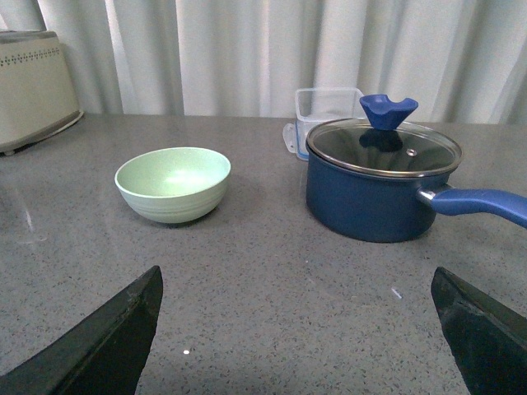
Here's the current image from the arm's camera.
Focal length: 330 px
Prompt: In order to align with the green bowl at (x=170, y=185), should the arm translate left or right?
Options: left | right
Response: left

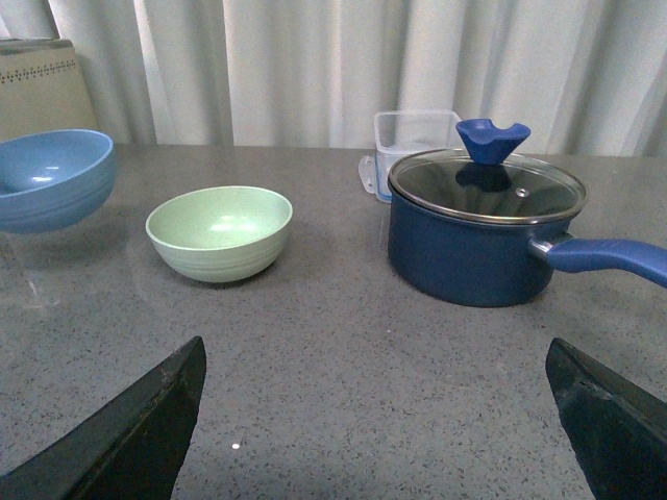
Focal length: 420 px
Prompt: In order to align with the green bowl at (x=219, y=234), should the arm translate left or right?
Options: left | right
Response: left

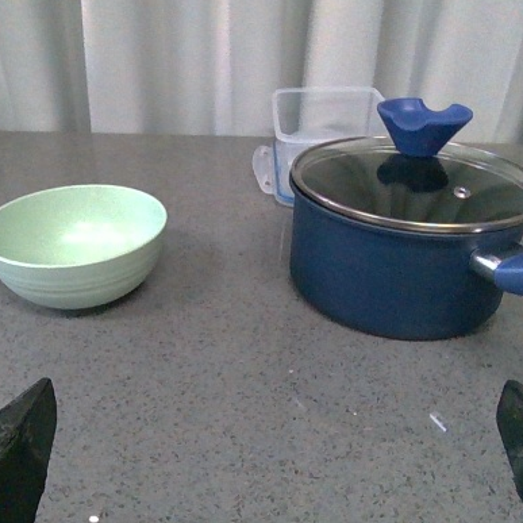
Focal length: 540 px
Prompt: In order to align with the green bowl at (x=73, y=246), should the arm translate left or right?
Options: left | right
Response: left

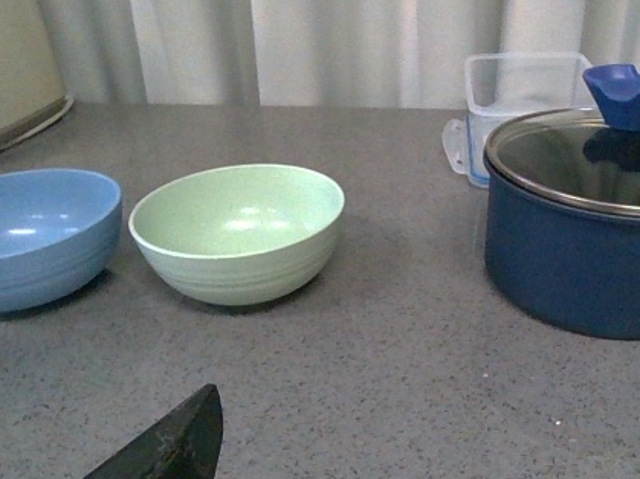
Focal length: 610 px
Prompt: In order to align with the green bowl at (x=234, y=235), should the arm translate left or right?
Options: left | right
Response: left

